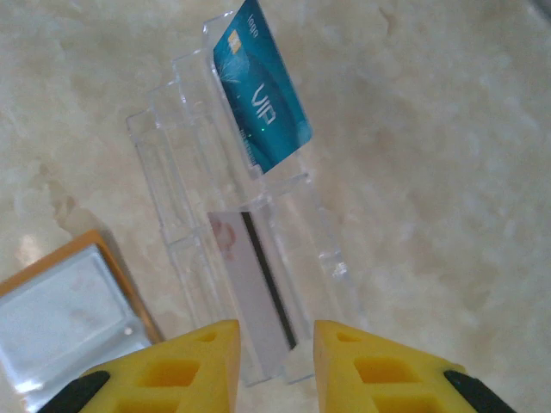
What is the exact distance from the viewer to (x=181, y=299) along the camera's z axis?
255 millimetres

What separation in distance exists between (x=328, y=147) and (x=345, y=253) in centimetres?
8.6

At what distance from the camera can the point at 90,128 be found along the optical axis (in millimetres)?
276

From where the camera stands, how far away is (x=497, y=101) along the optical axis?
282mm

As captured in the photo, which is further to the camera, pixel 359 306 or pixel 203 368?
pixel 359 306

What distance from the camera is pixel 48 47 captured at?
0.943 ft

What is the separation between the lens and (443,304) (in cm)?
25.6

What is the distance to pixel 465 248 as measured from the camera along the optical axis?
26.2 cm

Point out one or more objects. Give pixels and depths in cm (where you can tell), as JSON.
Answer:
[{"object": "clear plastic rack", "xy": [224, 224]}, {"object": "blue credit card", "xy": [257, 95], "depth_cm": 18.6}, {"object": "pale credit card", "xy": [257, 284]}]

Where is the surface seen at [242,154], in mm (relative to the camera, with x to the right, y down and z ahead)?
(-27, -45, 273)

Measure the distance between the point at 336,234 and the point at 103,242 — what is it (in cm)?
17.8

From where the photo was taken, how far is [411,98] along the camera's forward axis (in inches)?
11.09

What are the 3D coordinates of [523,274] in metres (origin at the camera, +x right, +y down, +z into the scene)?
(0.192, 0.050, 0.259)

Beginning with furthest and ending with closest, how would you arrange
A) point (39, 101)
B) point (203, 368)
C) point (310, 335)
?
point (39, 101) > point (310, 335) > point (203, 368)

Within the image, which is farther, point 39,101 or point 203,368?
point 39,101

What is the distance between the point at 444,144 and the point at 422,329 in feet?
0.488

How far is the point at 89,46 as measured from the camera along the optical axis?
28.8 centimetres
